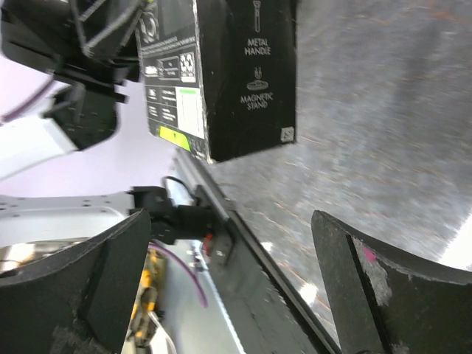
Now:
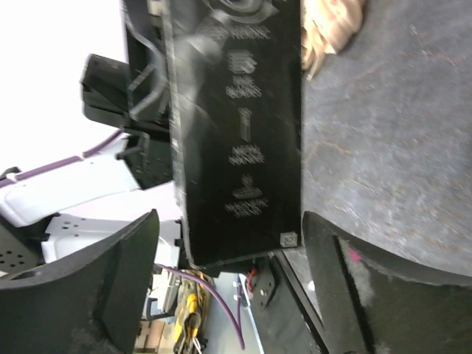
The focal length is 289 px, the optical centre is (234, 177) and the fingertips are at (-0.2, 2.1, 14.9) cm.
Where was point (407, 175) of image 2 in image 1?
[349, 125]
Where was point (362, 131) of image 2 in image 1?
[309, 91]
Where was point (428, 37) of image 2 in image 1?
[364, 2]
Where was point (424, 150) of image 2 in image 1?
[362, 102]
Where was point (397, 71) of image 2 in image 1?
[338, 33]
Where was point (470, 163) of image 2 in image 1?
[400, 109]
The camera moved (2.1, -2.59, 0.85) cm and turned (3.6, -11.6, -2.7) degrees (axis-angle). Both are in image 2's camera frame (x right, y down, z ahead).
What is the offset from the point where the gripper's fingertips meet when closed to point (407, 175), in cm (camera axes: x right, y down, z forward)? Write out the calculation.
Same point in image 1: (349, 125)
Lens distortion: small
Without the rotation = (349, 125) rotated by (-3.6, 11.6, 2.7) degrees = (425, 146)
Shift in y = 146 − 175 = -29 px
Pixels from centre = 146 − 177 = -31 px
Depth = (focal length × move down − pixels from centre × move ahead) ÷ shift = (289 × (-2.59) − (-31) × 0.85) ÷ (-29) = (-748.51 − (-26.35)) ÷ (-29) = -722.16 ÷ (-29) = 24.9 cm
Right of the camera = (x − centre x) × depth ÷ focal length = (407 − 234) × 24.9 ÷ 289 = 14.9 cm
Down from the camera = (y − centre y) × depth ÷ focal length = (175 − 177) × 24.9 ÷ 289 = -0.2 cm
From the fingertips = (right, down, depth) − fingertips = (14.9, -0.2, 24.9) − (-0.2, 2.1, 14.9) = (15.1, -2.3, 10.0) cm
Between the fingers? no
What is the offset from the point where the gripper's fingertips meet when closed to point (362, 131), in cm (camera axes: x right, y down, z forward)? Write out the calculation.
Same point in image 1: (309, 91)
Lens distortion: small
Without the rotation = (309, 91) rotated by (-3.6, 11.6, 2.7) degrees = (378, 110)
Shift in y = 110 − 131 = -21 px
Pixels from centre = 110 − 177 = -67 px
Depth = (focal length × move down − pixels from centre × move ahead) ÷ shift = (289 × (-2.59) − (-67) × 0.85) ÷ (-21) = (-748.51 − (-56.95)) ÷ (-21) = -691.56 ÷ (-21) = 32.9 cm
Right of the camera = (x − centre x) × depth ÷ focal length = (362 − 234) × 32.9 ÷ 289 = 14.6 cm
Down from the camera = (y − centre y) × depth ÷ focal length = (131 − 177) × 32.9 ÷ 289 = -5.2 cm
From the fingertips = (right, down, depth) − fingertips = (14.6, -5.2, 32.9) − (-0.2, 2.1, 14.9) = (14.8, -7.3, 18.0) cm
Between the fingers? no
